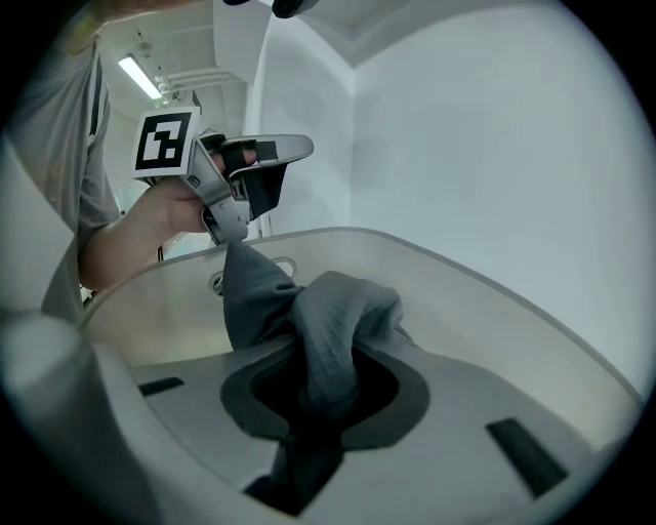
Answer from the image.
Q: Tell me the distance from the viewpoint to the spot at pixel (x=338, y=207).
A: ~34.4 cm
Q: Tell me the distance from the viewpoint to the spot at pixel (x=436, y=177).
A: ~17.8 cm
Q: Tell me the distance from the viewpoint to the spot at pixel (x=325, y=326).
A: ~8.7 cm
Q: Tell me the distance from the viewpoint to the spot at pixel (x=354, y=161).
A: ~31.0 cm
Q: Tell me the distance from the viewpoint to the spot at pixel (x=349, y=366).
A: ~7.5 cm
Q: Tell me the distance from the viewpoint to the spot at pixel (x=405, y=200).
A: ~23.5 cm
